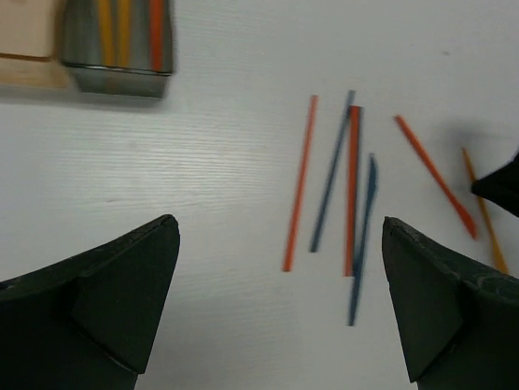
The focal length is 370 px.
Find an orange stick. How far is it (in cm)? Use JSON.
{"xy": [409, 134], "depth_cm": 44.1}
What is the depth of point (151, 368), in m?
0.308
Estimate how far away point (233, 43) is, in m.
0.374
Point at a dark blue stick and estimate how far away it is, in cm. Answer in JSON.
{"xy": [318, 229], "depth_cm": 38.2}
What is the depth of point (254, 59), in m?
0.380
